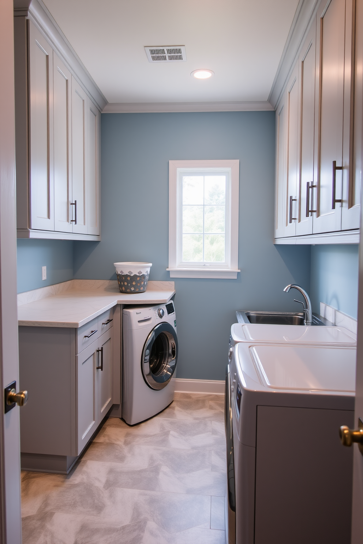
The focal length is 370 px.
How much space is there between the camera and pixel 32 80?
190 centimetres

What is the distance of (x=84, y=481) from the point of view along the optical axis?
2.02 metres

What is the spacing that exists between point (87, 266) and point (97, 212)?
50 centimetres

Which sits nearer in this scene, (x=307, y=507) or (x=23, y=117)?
(x=307, y=507)

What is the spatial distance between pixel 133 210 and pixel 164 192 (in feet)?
1.04

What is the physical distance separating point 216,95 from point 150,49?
2.68 feet

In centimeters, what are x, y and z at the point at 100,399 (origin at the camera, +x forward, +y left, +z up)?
(241, 53, -84)

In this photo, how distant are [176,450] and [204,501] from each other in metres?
0.47

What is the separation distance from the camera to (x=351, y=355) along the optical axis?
144 centimetres

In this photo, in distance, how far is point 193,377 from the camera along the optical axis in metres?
3.26

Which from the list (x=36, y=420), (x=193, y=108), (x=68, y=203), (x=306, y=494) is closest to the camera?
(x=306, y=494)

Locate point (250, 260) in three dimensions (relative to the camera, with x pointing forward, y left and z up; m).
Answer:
(3.16, -0.59, 0.10)

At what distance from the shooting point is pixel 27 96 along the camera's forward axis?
1.86m

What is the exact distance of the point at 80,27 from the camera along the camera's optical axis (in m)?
2.04

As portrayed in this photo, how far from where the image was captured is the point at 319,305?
272 cm

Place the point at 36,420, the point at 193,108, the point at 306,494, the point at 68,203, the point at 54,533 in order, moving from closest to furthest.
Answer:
1. the point at 306,494
2. the point at 54,533
3. the point at 36,420
4. the point at 68,203
5. the point at 193,108

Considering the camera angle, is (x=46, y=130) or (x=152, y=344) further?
(x=152, y=344)

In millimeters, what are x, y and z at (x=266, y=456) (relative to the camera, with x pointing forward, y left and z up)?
(1069, -250, -541)

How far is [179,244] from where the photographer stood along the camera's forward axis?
3279mm

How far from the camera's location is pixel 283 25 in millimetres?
1999

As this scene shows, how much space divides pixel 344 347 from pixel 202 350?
5.81 ft

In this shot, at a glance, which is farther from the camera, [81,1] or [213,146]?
[213,146]

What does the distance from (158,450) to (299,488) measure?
4.77 ft
